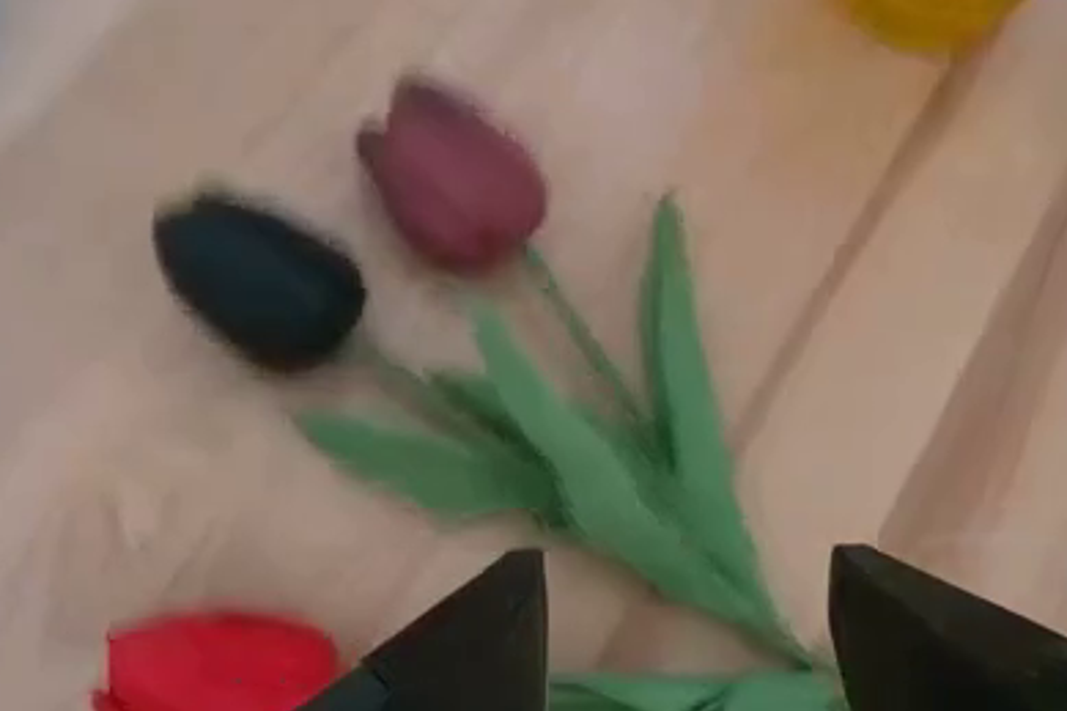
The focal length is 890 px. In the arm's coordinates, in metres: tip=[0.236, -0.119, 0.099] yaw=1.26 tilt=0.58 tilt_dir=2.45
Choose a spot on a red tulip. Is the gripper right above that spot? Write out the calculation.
Red tulip: pixel (218, 673)
Going straight down, the gripper lands at: (532, 599)
Error right in the picture: about -0.069 m
Error up in the picture: about -0.015 m
Picture right, in the arm's axes = (cos(yaw), sin(yaw)) = (cos(1.26), sin(1.26)) = (0.306, 0.952)
Picture up, in the arm's axes = (-sin(yaw), cos(yaw)) = (-0.952, 0.306)
Move = error right * picture right + error up * picture up = -0.069 * (0.306, 0.952) + (-0.015) * (-0.952, 0.306) = (-0.007, -0.070) m
New position = tip + move = (0.236, -0.119) + (-0.007, -0.070) = (0.229, -0.189) m
Length of the move = sqrt((-0.007)^2 + (-0.070)^2) = 0.070 m
Lined up (within 0.02 m)? 0.070 >= 0.02, so no
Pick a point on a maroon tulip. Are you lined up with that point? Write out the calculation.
Maroon tulip: pixel (456, 174)
Going straight down, the gripper lands at: (532, 599)
Error right in the picture: about -0.023 m
Error up in the picture: about 0.100 m
Picture right, in the arm's axes = (cos(yaw), sin(yaw)) = (cos(1.26), sin(1.26)) = (0.306, 0.952)
Picture up, in the arm's axes = (-sin(yaw), cos(yaw)) = (-0.952, 0.306)
Move = error right * picture right + error up * picture up = -0.023 * (0.306, 0.952) + 0.100 * (-0.952, 0.306) = (-0.102, 0.009) m
New position = tip + move = (0.236, -0.119) + (-0.102, 0.009) = (0.134, -0.110) m
Length of the move = sqrt((-0.102)^2 + 0.009^2) = 0.102 m
Lined up (within 0.02 m)? 0.102 >= 0.02, so no
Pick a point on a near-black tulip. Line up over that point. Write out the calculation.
Near-black tulip: pixel (267, 278)
Going straight down, the gripper lands at: (532, 599)
Error right in the picture: about -0.063 m
Error up in the picture: about 0.070 m
Picture right, in the arm's axes = (cos(yaw), sin(yaw)) = (cos(1.26), sin(1.26)) = (0.306, 0.952)
Picture up, in the arm's axes = (-sin(yaw), cos(yaw)) = (-0.952, 0.306)
Move = error right * picture right + error up * picture up = -0.063 * (0.306, 0.952) + 0.070 * (-0.952, 0.306) = (-0.086, -0.039) m
New position = tip + move = (0.236, -0.119) + (-0.086, -0.039) = (0.150, -0.158) m
Length of the move = sqrt((-0.086)^2 + (-0.039)^2) = 0.094 m
Lined up before moving (within 0.02 m)? 0.094 >= 0.02, so no
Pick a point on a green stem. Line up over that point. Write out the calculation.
Green stem: pixel (541, 270)
Going straight down, the gripper lands at: (532, 599)
Error right in the picture: about 0.002 m
Error up in the picture: about 0.087 m
Picture right, in the arm's axes = (cos(yaw), sin(yaw)) = (cos(1.26), sin(1.26)) = (0.306, 0.952)
Picture up, in the arm's axes = (-sin(yaw), cos(yaw)) = (-0.952, 0.306)
Move = error right * picture right + error up * picture up = 0.002 * (0.306, 0.952) + 0.087 * (-0.952, 0.306) = (-0.082, 0.029) m
New position = tip + move = (0.236, -0.119) + (-0.082, 0.029) = (0.154, -0.090) m
Length of the move = sqrt((-0.082)^2 + 0.029^2) = 0.087 m
Lined up before moving (within 0.02 m)? 0.087 >= 0.02, so no
